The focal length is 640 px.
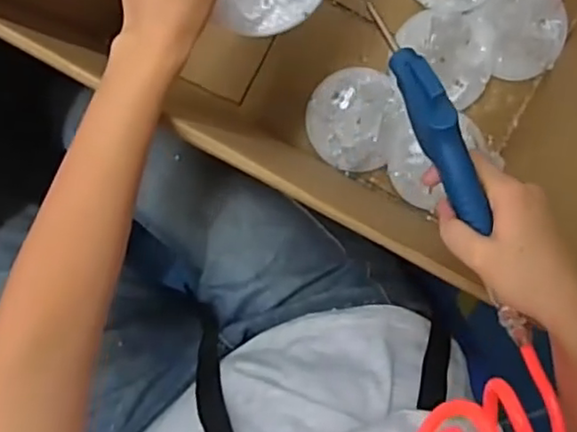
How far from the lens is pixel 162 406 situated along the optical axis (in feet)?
1.95

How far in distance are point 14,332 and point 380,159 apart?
52.8 cm

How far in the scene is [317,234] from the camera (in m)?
0.61

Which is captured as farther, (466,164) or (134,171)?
(134,171)

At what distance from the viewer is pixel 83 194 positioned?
417mm

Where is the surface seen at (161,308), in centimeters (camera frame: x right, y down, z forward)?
(-12.6, 9.2, 66.1)

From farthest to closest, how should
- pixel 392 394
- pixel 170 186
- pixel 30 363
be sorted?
pixel 170 186, pixel 392 394, pixel 30 363

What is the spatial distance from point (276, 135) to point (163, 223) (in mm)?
240

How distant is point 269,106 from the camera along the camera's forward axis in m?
0.82

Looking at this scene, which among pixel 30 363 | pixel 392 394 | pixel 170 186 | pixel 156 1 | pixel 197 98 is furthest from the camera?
pixel 197 98

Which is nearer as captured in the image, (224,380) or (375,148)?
(224,380)

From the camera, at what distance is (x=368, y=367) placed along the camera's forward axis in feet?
1.76

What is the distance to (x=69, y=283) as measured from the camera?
398 millimetres

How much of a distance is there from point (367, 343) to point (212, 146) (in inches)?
8.40

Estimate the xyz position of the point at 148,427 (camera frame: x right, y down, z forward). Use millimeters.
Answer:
(-122, 186, 590)

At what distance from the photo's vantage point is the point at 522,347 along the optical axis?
0.41 meters

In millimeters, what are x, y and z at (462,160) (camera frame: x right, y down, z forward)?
(109, -35, 391)

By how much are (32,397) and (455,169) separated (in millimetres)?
276

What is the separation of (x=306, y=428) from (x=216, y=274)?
0.18 m

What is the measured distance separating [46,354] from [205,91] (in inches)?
18.99

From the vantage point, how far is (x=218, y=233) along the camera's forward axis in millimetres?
614

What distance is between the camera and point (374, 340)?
1.802 ft

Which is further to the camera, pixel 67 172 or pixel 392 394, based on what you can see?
pixel 392 394
